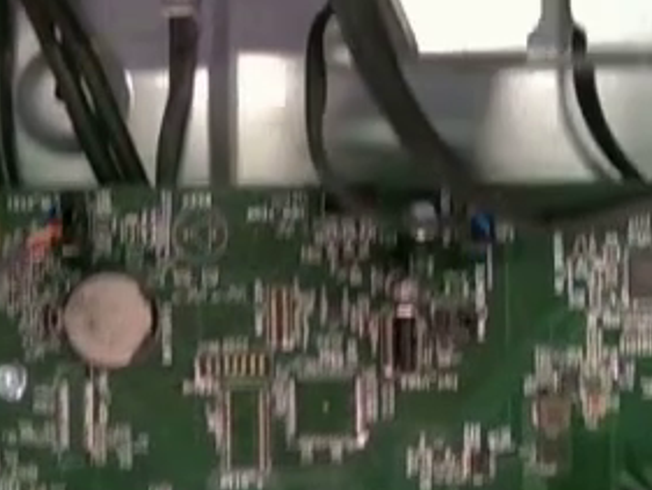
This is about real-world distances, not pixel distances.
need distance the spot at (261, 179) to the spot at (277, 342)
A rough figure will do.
Best guess: 4 centimetres.
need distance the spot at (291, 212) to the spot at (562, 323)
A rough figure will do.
Best guess: 7 centimetres.
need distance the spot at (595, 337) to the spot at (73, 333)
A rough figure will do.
Best guess: 12 centimetres.
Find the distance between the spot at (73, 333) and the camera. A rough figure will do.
20 centimetres.
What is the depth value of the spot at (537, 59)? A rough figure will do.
It's 13 centimetres away.
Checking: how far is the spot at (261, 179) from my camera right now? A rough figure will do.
Looks like 22 centimetres.
